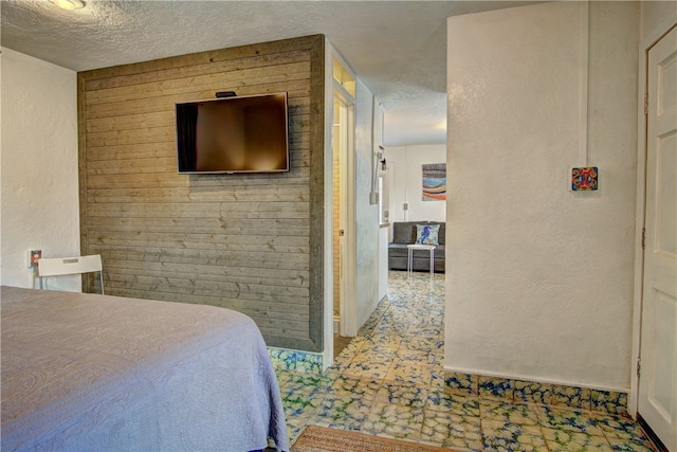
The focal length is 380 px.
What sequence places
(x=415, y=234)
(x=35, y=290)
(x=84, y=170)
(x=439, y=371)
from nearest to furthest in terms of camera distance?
(x=35, y=290) < (x=439, y=371) < (x=84, y=170) < (x=415, y=234)

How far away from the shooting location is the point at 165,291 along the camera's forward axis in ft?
10.2

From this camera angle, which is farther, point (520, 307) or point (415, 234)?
point (415, 234)

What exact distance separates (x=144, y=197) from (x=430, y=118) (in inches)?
143

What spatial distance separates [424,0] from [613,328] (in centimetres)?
217

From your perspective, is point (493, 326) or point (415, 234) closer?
point (493, 326)

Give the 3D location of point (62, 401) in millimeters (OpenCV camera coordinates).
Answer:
(-686, 437, 941)

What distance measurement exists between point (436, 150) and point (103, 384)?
23.9 feet

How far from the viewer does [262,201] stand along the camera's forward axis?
280 cm

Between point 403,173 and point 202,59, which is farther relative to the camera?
point 403,173

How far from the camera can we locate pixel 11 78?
110 inches

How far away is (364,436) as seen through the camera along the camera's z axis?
199 centimetres

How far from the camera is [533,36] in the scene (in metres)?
2.22

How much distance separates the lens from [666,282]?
6.01ft

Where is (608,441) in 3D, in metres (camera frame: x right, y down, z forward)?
(1.38, 1.10, 1.94)

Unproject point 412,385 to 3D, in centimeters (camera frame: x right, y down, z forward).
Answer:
(50, 109, 258)

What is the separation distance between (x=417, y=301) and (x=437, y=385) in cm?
229

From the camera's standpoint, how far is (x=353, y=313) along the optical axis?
3580 millimetres

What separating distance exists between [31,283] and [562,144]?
3908mm

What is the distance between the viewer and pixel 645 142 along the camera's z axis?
6.66 feet

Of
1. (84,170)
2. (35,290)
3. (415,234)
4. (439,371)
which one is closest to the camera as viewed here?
(35,290)

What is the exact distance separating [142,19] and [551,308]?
308 centimetres

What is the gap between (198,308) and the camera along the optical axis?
171cm
